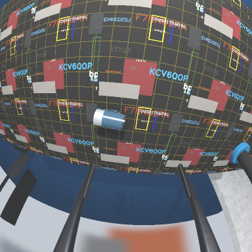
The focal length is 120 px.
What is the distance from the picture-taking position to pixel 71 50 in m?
0.185

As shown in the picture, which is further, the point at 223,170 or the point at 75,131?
the point at 223,170

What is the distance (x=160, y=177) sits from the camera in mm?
1512

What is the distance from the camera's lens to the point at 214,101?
21.1 centimetres

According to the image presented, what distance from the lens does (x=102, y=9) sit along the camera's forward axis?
14.0 centimetres

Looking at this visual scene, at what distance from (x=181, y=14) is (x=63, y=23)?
9.06 inches

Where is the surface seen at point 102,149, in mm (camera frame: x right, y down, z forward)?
(-64, 63, 304)

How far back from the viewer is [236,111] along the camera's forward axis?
0.213 metres

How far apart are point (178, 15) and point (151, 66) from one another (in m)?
0.122

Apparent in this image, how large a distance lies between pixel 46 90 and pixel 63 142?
0.502 feet

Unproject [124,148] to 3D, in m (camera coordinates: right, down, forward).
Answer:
(-0.004, 0.055, 0.294)

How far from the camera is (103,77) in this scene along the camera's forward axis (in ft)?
0.692

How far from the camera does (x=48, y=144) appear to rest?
1.040 ft

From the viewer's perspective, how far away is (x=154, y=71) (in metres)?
0.198

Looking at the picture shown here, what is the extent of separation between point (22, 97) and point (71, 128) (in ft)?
0.606

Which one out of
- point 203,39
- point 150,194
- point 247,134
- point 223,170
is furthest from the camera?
point 150,194

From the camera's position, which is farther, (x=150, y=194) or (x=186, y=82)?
(x=150, y=194)
